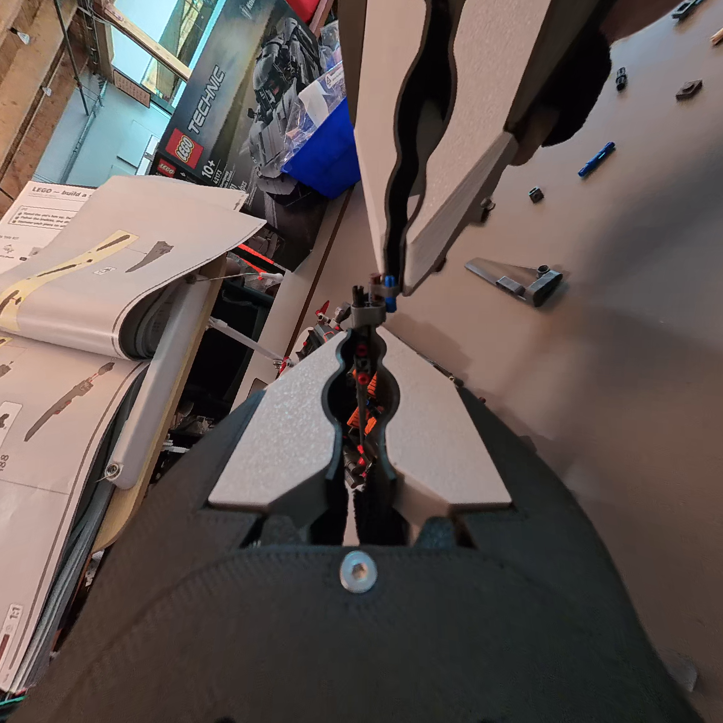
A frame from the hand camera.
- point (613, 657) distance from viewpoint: 1.6 inches.
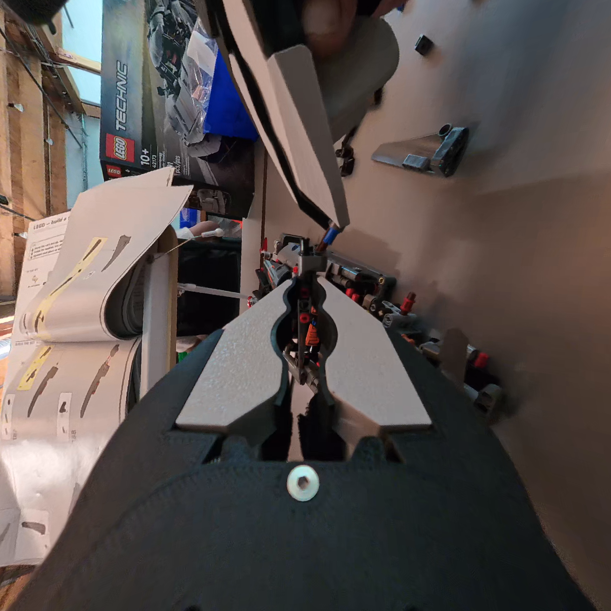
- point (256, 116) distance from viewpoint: 5.4 inches.
